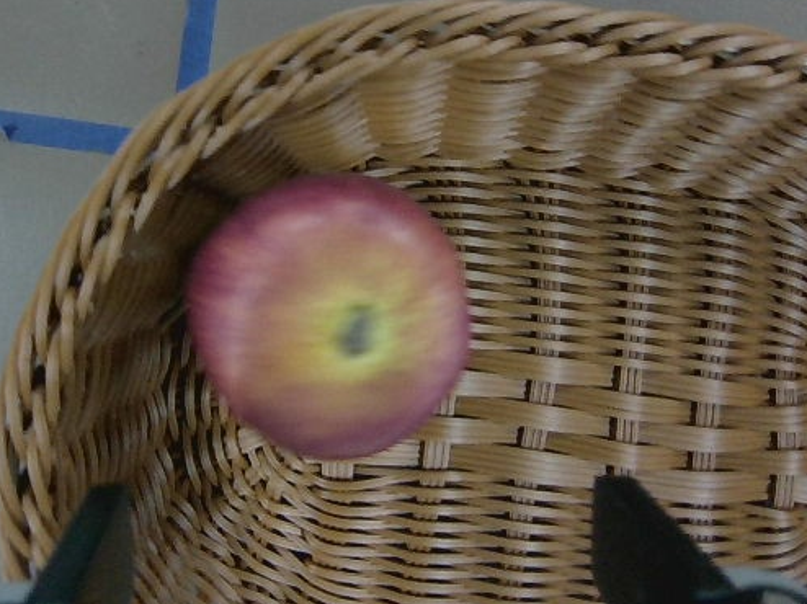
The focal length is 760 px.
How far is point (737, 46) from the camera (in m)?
0.198
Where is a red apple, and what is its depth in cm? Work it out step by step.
Location: (324, 293)
Opposite edges: (270, 190), (396, 441)
Span in pixels = √((396 − 270)² + (441 − 190)²) = 281 px
True span ≈ 7.5 cm
Depth = focal length × true span ÷ span in pixels = 760 × 7.5 ÷ 281 = 20.3 cm
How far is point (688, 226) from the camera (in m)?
0.254
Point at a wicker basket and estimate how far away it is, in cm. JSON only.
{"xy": [615, 165], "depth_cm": 24.4}
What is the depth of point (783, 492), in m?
0.260
